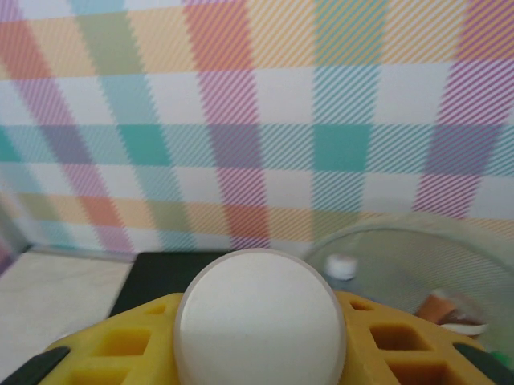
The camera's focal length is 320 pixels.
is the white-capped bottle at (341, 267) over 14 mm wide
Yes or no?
Yes
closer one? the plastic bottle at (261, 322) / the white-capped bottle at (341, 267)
From the camera's viewpoint, the closer of the plastic bottle at (261, 322) and the white-capped bottle at (341, 267) is the plastic bottle.
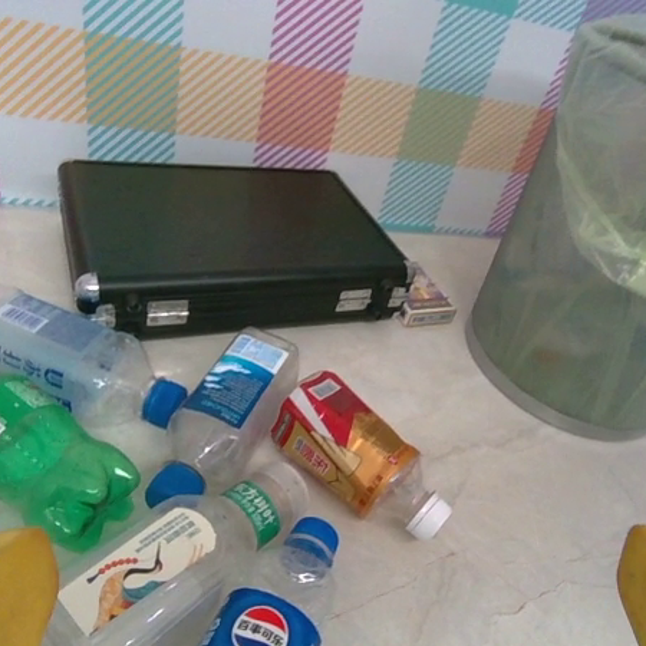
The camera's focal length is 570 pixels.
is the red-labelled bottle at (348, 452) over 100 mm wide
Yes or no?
No
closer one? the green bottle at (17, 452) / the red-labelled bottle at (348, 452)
From the camera's viewpoint, the closer of the green bottle at (17, 452) and the red-labelled bottle at (348, 452) is the green bottle.
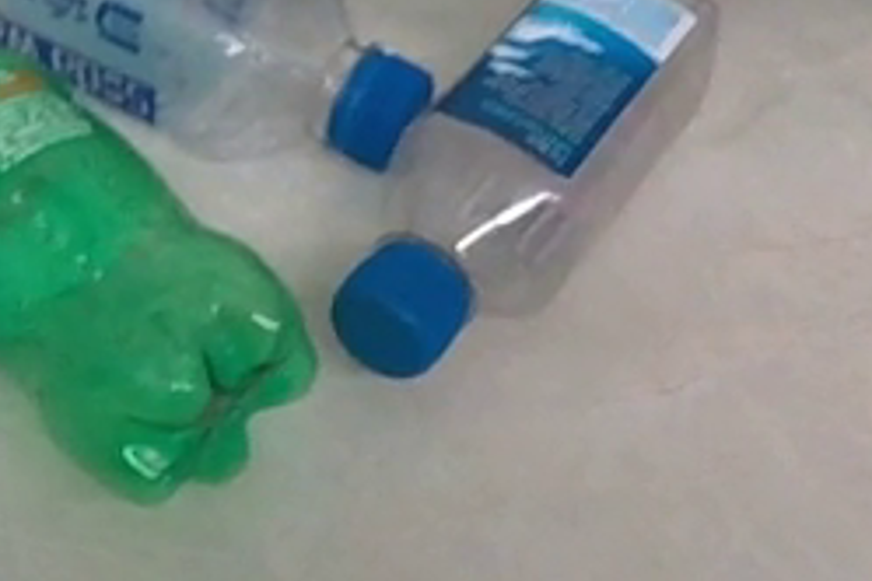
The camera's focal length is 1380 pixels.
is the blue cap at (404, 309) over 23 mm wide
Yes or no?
Yes
